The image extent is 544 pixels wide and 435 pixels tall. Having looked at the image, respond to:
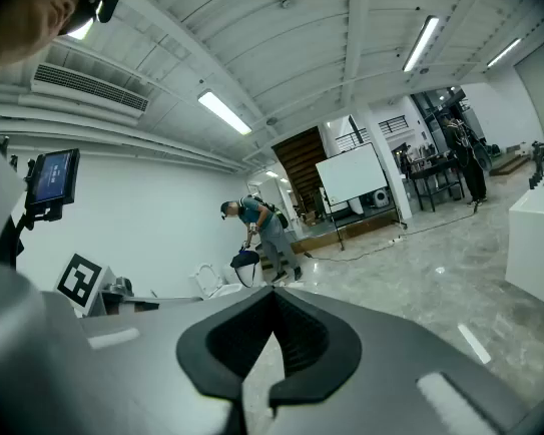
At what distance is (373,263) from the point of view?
1.753 meters

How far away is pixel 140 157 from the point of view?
5.497ft

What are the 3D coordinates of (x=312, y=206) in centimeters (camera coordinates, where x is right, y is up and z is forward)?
(153.0, 40.1, 563.2)

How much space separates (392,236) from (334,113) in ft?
8.901

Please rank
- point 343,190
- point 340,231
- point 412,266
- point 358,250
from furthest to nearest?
point 340,231 → point 343,190 → point 358,250 → point 412,266

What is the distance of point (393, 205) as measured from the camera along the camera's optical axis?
2695 mm

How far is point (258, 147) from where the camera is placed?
3523 mm

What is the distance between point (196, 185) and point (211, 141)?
94.9 centimetres

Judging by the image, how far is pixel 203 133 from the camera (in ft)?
7.952

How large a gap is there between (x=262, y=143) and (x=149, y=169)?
2.633 m

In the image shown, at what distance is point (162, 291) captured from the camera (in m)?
1.584

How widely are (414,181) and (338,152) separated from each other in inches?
71.46

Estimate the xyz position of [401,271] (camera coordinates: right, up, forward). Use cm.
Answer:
(141.6, -60.2, 131.0)

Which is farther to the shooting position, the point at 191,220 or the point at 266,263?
the point at 266,263

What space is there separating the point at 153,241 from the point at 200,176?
1.692 m

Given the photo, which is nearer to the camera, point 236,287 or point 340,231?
point 236,287

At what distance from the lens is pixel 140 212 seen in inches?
64.56

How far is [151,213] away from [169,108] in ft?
4.825

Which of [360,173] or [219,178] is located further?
[219,178]

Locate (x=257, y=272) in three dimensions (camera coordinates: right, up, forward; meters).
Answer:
(-0.226, -0.878, 2.347)

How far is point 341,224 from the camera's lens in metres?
3.260

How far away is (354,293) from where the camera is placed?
139.1cm

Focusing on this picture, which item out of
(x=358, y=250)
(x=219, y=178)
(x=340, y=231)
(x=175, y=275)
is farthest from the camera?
(x=219, y=178)
